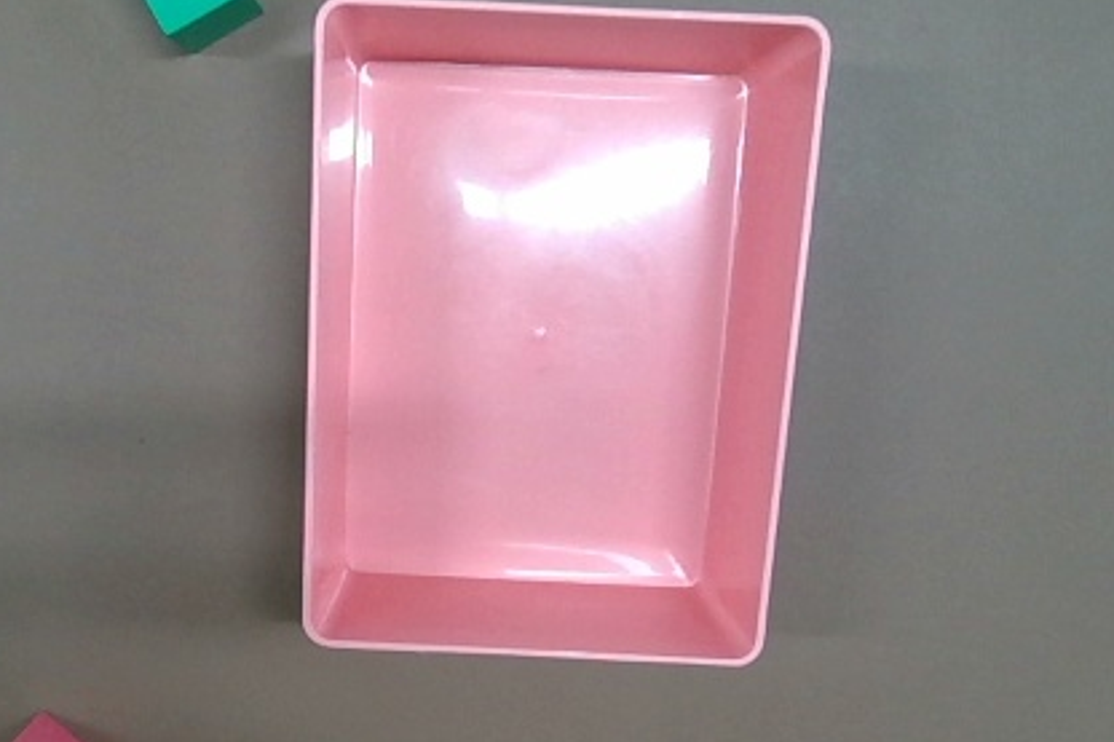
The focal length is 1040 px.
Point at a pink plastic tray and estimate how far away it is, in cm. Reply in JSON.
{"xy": [563, 194], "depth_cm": 58.9}
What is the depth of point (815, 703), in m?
0.65
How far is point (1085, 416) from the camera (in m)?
0.61
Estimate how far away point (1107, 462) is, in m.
0.61
